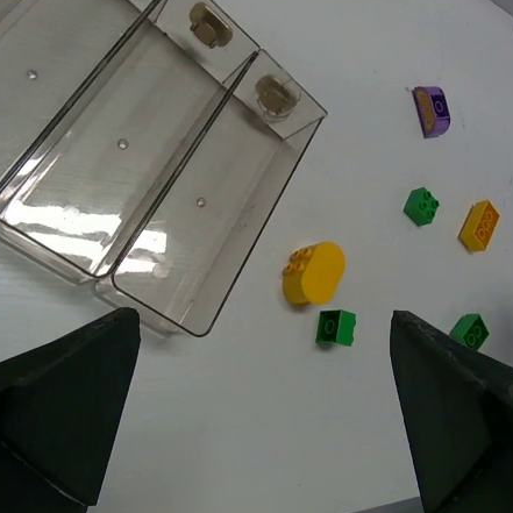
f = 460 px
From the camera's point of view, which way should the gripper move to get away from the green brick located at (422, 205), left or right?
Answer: Left
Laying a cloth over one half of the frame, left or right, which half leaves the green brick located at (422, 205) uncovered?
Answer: Left
